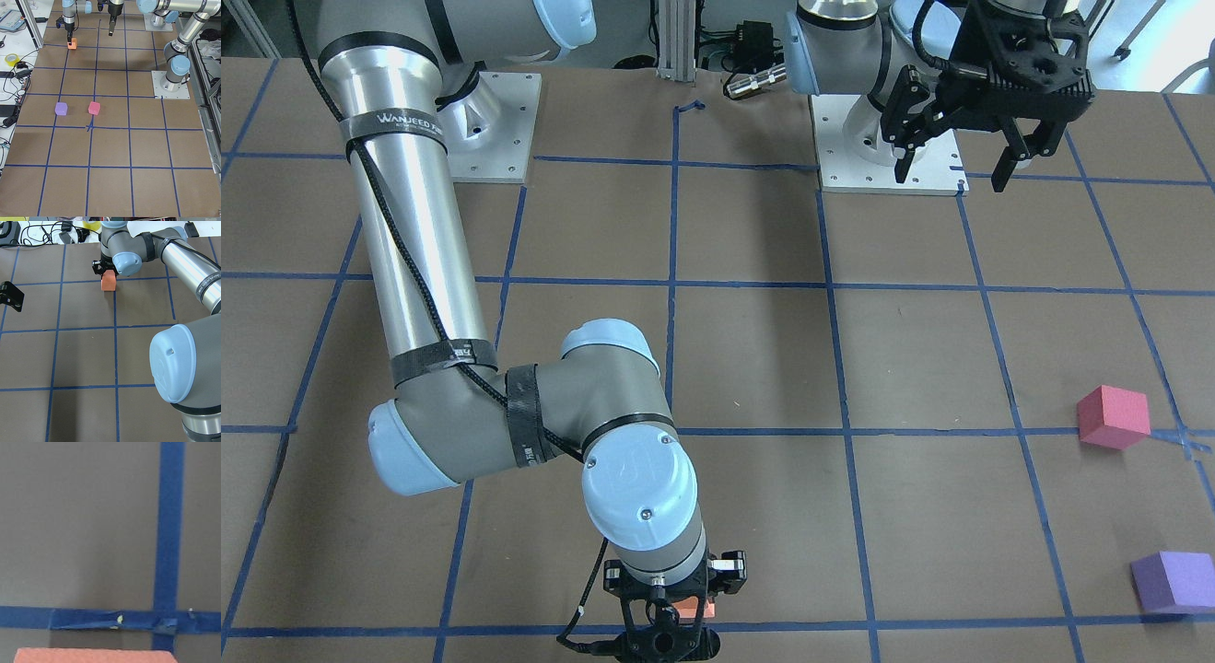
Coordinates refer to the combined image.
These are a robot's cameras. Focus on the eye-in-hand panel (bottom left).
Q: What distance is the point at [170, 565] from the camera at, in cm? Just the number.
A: 20.7
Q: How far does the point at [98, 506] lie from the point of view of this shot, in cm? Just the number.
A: 20.7
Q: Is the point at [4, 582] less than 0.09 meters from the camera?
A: No
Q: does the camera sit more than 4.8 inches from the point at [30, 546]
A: Yes
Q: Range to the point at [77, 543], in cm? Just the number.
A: 20.8
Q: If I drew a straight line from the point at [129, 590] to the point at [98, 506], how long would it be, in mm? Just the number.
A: 40
